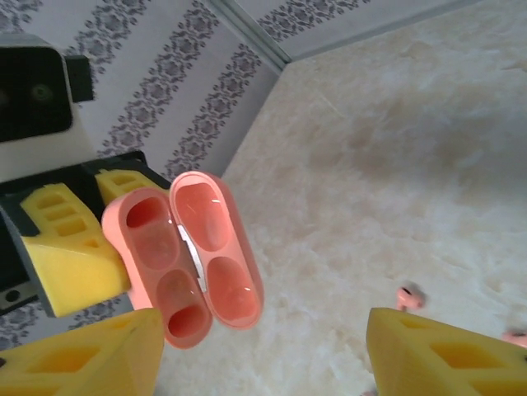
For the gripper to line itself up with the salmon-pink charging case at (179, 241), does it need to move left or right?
Left.
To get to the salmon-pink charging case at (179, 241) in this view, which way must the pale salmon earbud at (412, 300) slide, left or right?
Left.
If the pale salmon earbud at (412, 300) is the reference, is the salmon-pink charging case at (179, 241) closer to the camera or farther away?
Closer.
